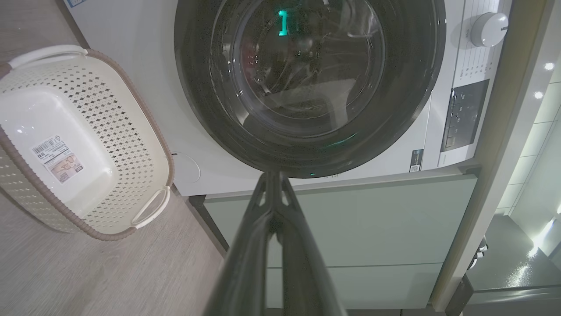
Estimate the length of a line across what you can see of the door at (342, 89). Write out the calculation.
Actual size ≈ 48.9 cm
Edge pixels: (184, 89), (432, 89)
Apparent size = 432 - 184 = 248 px
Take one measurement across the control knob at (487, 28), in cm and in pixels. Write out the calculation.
Actual size ≈ 6.2 cm
Edge pixels: (470, 28), (506, 30)
Apparent size = √((506 - 470)² + (30 - 28)²) = 36 px
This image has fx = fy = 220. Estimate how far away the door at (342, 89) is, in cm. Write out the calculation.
Depth = focal length · actual size / apparent size = 220 · 48.9 / 248 = 43.4 cm
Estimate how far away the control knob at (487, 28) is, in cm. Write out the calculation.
Depth = focal length · actual size / apparent size = 220 · 6.2 / 36 = 37.9 cm
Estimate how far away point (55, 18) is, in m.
0.419
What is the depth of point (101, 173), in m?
0.473
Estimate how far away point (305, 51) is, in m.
0.436
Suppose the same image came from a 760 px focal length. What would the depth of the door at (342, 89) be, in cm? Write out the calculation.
Depth = focal length · actual size / apparent size = 760 · 48.9 / 248 = 149.9 cm
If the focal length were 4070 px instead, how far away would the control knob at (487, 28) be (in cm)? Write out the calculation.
Depth = focal length · actual size / apparent size = 4070 · 6.2 / 36 = 700.9 cm
